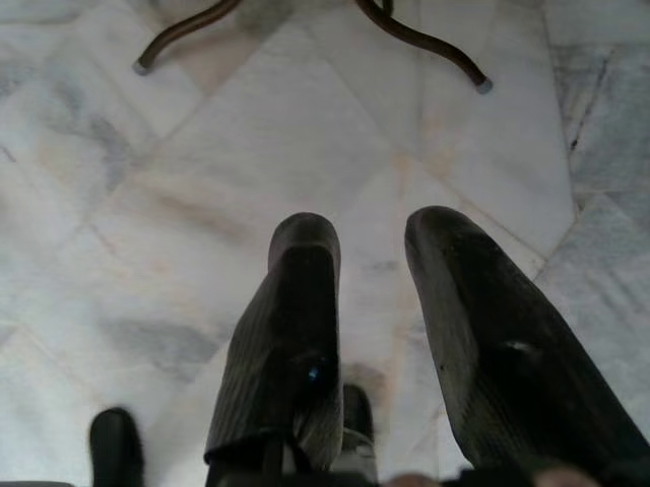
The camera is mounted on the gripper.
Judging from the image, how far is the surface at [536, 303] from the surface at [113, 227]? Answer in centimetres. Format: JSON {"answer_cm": 73.6}
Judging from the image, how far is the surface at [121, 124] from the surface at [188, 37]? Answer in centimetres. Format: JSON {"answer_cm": 22.1}
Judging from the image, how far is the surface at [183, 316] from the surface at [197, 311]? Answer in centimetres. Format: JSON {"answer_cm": 2.3}
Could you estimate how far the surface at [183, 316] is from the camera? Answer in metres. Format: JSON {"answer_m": 0.652}
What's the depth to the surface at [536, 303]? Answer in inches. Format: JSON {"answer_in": 2.6}
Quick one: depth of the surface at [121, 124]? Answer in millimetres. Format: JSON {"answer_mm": 741}
